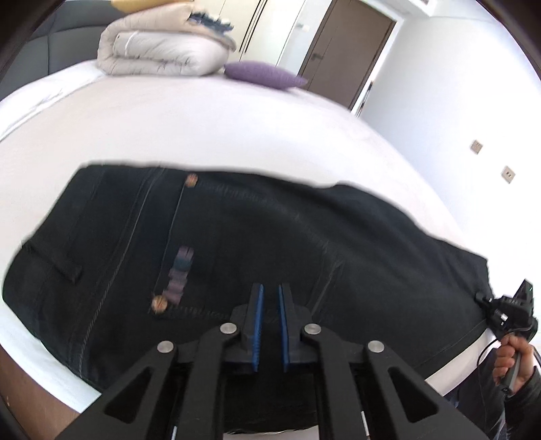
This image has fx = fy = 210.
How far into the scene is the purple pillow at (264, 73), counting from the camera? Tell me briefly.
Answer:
Roughly 796 mm from the viewpoint.
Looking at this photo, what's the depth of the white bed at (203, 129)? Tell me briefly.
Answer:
Depth: 334 mm.
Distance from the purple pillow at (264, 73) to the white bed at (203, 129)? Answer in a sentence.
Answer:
My estimate is 759 mm.
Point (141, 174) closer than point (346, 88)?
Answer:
Yep.
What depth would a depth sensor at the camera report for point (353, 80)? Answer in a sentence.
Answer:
Its depth is about 2344 mm.
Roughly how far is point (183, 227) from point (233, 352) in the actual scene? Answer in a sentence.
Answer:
That's roughly 111 mm.
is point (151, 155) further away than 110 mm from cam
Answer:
Yep.
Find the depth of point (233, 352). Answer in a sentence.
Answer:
That's 68 mm.
